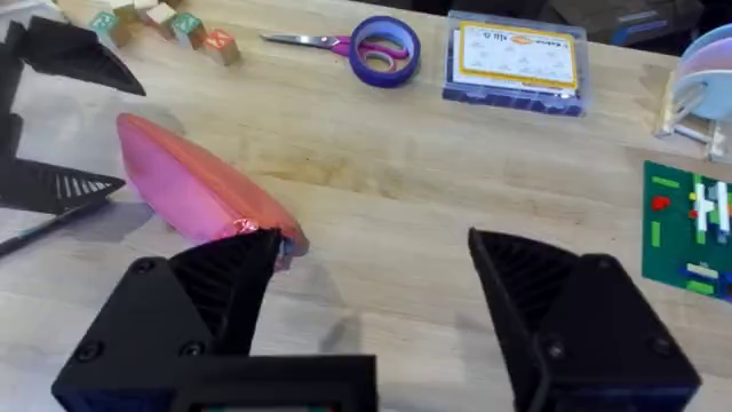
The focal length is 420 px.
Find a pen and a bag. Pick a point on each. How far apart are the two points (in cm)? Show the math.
Pen: at (46, 229), depth ≈ 46.6 cm
Bag: at (196, 188), depth ≈ 41.0 cm
Offset across the image ≈ 19.6 cm
Depth offset = 46.6 - 41.0 = 5.6 cm
Distance = √(offset across the image² + depth offset²) = √(19.6² + 5.6²) = 20.4 cm
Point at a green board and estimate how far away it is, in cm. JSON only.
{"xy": [686, 229], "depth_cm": 50.9}
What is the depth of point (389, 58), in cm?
58.4
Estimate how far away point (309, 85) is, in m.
0.569
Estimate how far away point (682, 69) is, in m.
0.534
